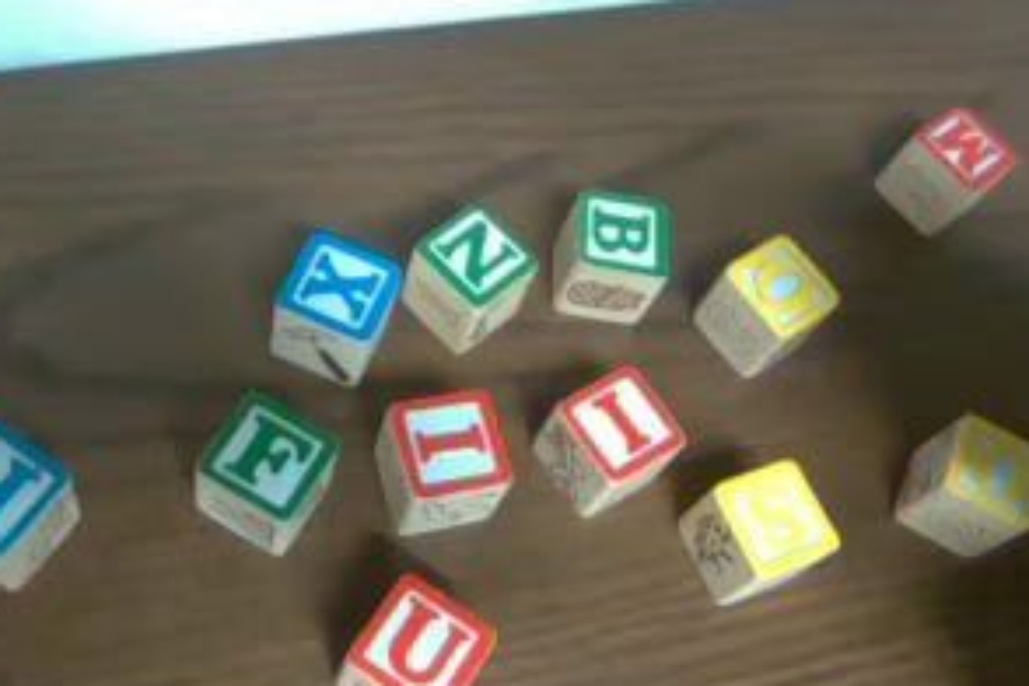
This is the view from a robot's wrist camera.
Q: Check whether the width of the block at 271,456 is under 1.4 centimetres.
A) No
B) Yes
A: A
